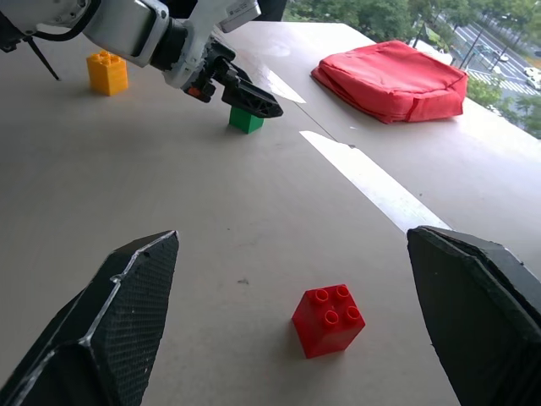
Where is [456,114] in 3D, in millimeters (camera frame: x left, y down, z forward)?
(-307, -143, 531)

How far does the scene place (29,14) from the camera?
269mm

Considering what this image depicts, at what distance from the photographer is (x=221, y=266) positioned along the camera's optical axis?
10.16 inches

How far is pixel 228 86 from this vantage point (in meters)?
0.359

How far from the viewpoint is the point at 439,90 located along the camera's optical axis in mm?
510

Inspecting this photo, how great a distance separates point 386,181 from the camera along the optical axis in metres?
0.384

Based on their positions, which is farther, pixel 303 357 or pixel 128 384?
pixel 303 357

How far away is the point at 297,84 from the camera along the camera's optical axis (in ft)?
1.771

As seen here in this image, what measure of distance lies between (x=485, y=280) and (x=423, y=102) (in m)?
0.484

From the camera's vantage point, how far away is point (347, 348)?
0.227 meters

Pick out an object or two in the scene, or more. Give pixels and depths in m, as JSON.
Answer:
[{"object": "green cube", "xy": [247, 118], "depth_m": 0.394}, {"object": "yellow cube", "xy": [107, 72], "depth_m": 0.388}, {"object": "red cube", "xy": [330, 320], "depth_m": 0.201}]

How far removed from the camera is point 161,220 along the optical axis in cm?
27.9

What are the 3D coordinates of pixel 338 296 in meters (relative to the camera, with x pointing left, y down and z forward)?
(-0.045, 0.058, 0.208)

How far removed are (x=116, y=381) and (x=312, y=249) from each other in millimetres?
234

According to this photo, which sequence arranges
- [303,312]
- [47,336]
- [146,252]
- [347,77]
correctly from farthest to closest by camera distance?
[347,77]
[303,312]
[146,252]
[47,336]

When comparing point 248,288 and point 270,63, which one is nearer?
point 248,288

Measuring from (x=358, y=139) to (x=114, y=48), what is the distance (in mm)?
303

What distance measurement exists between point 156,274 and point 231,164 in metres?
0.278
